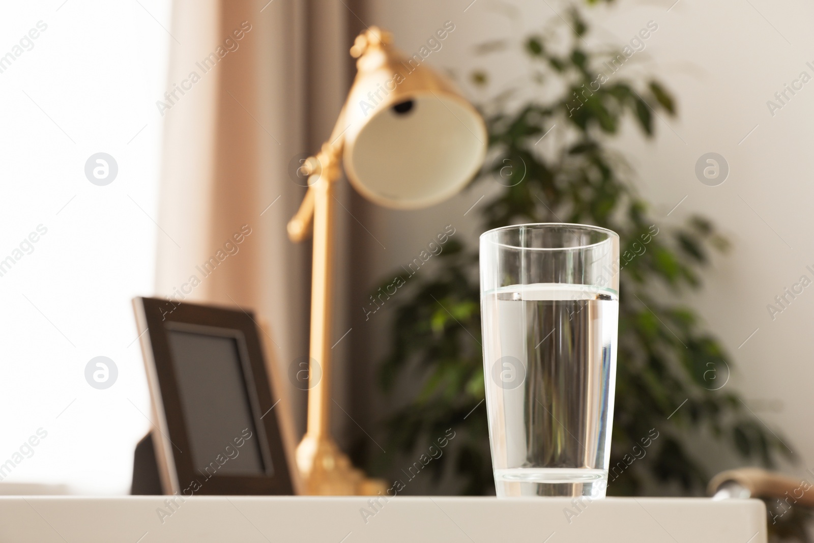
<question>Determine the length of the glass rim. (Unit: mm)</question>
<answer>74 mm.</answer>
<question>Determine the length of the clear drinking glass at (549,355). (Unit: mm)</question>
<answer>143 mm.</answer>
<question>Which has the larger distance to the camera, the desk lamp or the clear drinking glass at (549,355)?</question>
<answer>The desk lamp.</answer>
